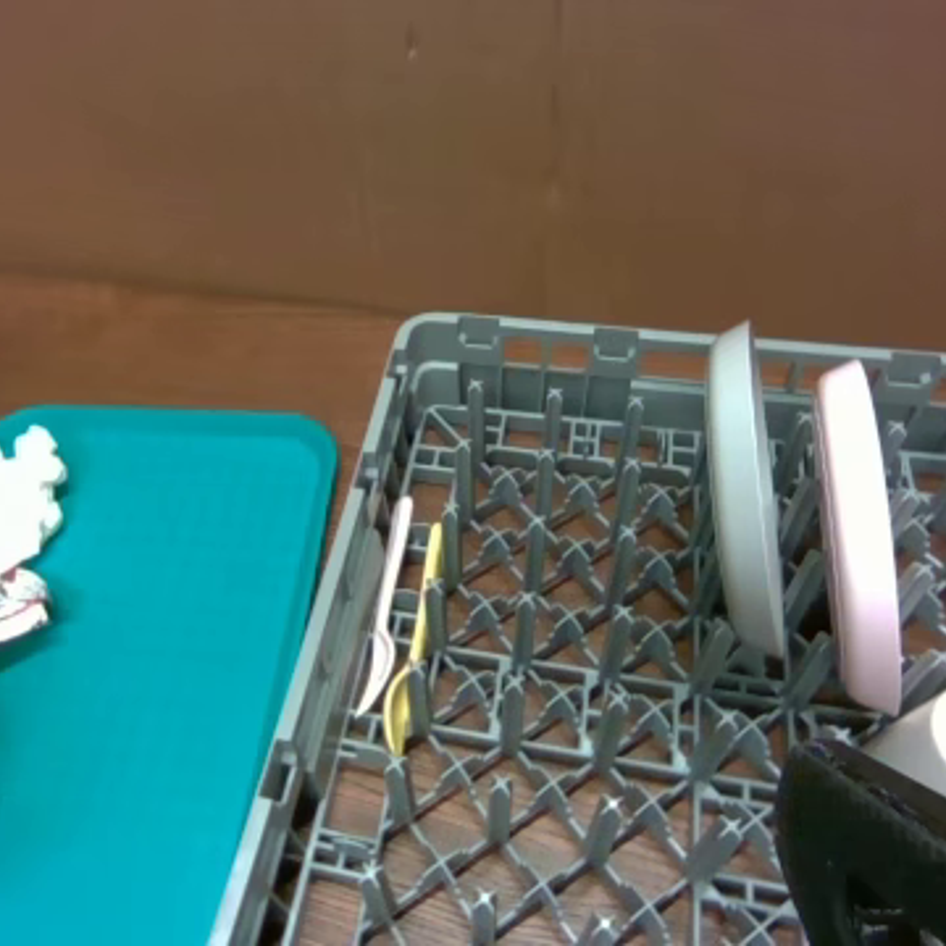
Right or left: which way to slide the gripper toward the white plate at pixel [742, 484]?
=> right
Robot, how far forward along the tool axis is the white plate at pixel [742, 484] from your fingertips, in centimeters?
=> 28.1
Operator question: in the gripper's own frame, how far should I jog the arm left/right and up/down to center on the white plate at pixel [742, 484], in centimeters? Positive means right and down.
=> (16.5, 9.6)
